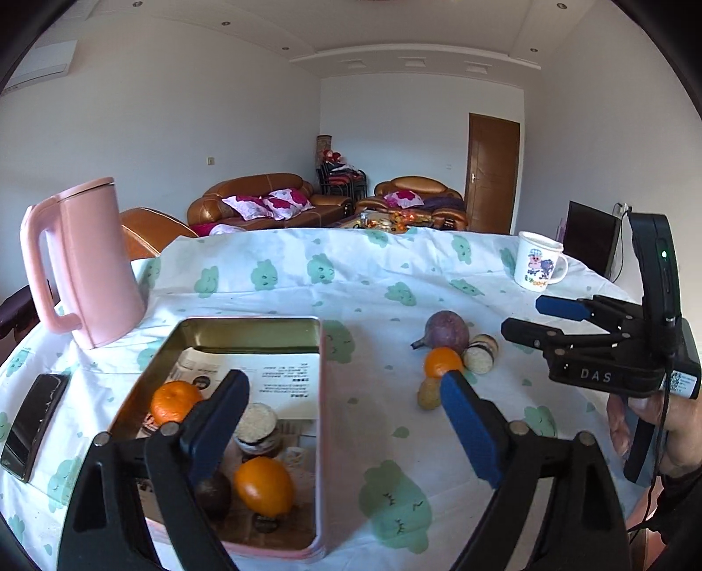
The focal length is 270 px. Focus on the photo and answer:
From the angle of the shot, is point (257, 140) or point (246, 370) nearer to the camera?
point (246, 370)

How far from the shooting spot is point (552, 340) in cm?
13.7

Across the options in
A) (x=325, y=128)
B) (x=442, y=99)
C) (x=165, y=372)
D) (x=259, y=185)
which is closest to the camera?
(x=165, y=372)

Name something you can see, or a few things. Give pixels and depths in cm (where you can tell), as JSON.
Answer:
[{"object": "dark fruit", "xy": [213, 498], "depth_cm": 11.1}, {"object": "small yellowish fruit", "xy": [427, 395], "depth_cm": 20.1}, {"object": "phone", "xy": [35, 424]}, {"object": "mandarin", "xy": [173, 401], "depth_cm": 15.7}, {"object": "pink tin", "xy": [323, 395]}]

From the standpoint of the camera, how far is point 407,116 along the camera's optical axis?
3548mm

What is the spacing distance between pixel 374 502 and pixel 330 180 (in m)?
4.36

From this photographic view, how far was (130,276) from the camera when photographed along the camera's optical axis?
297 millimetres

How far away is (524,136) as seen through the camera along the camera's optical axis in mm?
2953

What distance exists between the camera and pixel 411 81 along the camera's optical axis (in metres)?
3.23

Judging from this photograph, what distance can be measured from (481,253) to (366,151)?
4324mm

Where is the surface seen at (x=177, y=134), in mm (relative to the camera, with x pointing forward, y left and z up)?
(1878, 1621, 1624)

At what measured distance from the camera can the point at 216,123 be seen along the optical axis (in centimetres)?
224.7

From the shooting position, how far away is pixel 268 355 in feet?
0.86

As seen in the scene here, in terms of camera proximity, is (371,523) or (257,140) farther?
(257,140)

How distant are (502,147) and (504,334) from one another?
15.098 feet

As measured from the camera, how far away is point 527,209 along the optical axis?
125.44 inches

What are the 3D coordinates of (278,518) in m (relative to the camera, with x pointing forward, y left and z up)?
(0.121, 0.040, -0.134)

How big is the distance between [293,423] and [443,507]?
12.9 centimetres
